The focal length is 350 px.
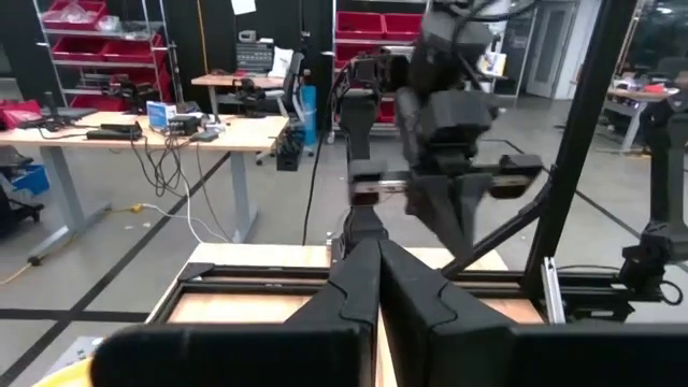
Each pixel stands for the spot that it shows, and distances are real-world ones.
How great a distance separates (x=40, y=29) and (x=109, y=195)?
2.866 metres

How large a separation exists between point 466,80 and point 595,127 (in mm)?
375

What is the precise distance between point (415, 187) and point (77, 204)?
2897 millimetres

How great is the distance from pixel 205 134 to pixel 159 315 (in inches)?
59.31

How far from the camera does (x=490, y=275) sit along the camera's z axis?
0.770 m

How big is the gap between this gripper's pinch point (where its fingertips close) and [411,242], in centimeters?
247.5

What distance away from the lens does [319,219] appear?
108.85 inches

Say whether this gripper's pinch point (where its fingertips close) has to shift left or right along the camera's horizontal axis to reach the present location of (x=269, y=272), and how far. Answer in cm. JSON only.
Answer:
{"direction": "left", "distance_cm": 18.0}

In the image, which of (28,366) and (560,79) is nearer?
(28,366)

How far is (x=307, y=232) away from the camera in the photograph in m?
2.589

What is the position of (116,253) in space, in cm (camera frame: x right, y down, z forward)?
(-150.0, 36.8, 224.7)

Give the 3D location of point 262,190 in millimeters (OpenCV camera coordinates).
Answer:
(-760, -53, 3151)

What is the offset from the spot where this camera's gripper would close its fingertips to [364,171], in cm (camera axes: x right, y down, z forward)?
(0.6, -4.2, 20.9)

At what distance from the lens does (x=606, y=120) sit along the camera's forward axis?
520.2 cm

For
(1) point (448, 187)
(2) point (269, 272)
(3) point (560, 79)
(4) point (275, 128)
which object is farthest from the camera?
(3) point (560, 79)

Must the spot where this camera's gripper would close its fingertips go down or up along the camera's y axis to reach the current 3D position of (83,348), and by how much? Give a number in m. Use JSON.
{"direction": "down", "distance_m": 0.160}

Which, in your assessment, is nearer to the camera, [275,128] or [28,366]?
[28,366]

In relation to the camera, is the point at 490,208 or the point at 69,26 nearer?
the point at 490,208

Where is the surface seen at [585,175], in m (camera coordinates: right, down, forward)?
(2.574, -0.226, 3.725)

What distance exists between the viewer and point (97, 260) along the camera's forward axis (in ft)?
7.117

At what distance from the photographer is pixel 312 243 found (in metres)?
2.460

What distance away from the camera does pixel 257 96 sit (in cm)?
249.7

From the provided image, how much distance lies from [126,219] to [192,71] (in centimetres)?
271.7

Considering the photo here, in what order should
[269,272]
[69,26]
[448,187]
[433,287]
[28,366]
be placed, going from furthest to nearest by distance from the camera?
[69,26]
[28,366]
[269,272]
[448,187]
[433,287]

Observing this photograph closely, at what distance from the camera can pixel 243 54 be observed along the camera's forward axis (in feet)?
14.673

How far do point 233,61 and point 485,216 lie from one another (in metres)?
3.715

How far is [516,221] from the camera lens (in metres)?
0.654
